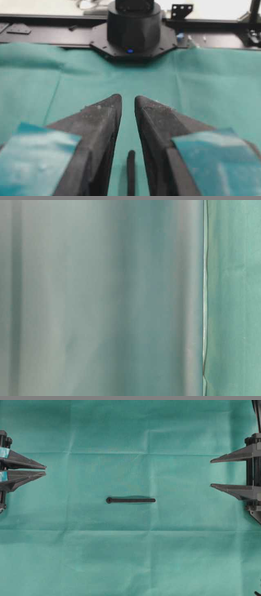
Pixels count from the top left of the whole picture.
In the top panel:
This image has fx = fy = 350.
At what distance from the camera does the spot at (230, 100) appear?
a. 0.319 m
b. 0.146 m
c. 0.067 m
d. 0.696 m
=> d
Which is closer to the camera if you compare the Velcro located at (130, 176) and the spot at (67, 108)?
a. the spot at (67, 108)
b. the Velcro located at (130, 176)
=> b
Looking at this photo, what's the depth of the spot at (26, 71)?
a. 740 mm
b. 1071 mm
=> a
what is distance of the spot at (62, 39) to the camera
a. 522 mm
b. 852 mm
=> b
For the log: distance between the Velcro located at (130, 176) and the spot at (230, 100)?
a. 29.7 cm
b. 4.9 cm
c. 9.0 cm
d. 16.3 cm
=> a
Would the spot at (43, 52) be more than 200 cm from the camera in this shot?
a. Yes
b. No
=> b
